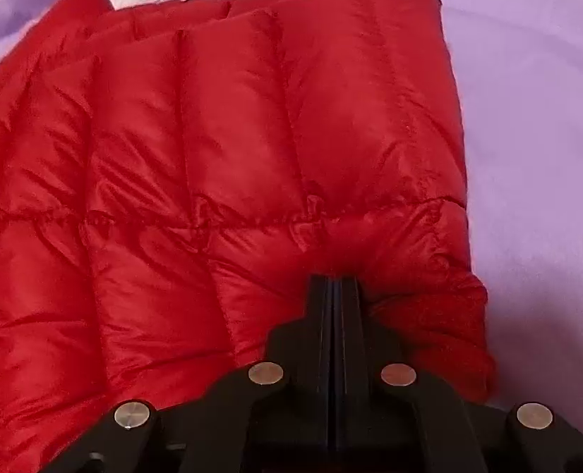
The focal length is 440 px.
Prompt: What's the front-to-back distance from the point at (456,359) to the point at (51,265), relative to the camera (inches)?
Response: 1.1 in

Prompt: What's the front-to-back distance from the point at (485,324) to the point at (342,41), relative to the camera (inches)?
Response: 1.0 in

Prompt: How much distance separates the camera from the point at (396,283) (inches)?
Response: 4.2 in

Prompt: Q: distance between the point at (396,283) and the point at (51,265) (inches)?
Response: 3.9 in

